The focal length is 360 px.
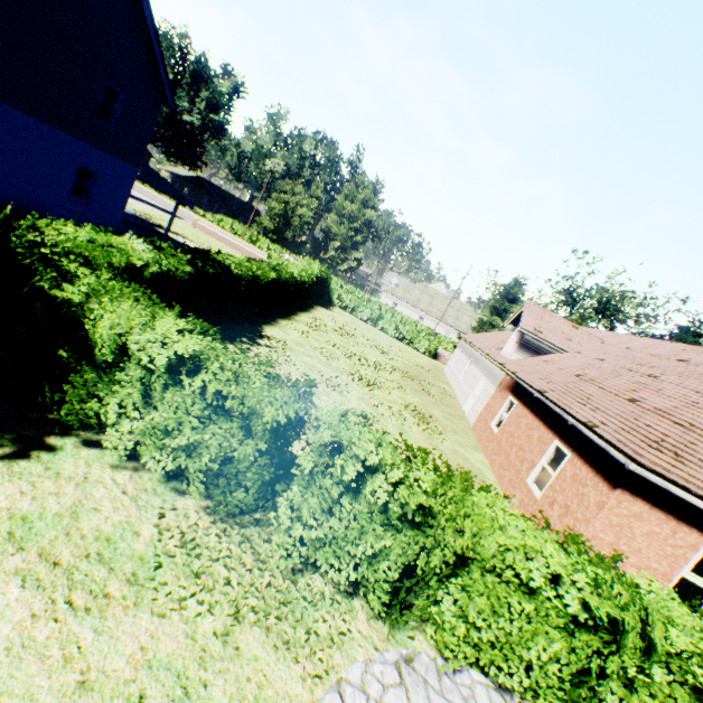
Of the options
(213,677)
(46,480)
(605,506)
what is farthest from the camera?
(605,506)

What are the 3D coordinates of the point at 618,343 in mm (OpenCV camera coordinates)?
(13133, -402, 17711)

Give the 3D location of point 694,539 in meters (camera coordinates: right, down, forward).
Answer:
(7.31, 4.00, 7.66)

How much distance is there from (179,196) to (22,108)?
9012mm

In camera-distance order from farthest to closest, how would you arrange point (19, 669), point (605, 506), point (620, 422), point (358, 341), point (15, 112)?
point (358, 341), point (15, 112), point (620, 422), point (605, 506), point (19, 669)

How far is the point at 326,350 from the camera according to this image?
1790 centimetres

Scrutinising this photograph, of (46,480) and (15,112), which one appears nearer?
(46,480)

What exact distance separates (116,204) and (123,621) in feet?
64.6

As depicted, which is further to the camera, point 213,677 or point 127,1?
point 127,1

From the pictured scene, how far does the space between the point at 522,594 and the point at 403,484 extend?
210 cm

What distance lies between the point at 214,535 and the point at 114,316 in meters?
3.38

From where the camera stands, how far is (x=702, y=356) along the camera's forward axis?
43.1 feet

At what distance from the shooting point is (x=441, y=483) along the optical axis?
4.83 meters

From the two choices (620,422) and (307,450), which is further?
(620,422)

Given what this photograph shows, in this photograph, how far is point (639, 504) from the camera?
7.74 m

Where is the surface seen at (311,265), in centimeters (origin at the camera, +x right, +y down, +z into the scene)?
(-330, -708, 2969)

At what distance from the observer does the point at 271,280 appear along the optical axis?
727 inches

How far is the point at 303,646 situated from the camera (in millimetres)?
4249

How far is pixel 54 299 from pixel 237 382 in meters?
2.99

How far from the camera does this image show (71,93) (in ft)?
44.4

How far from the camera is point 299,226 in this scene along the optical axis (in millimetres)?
77593

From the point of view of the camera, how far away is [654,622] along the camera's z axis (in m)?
4.74

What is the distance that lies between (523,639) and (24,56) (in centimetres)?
2003
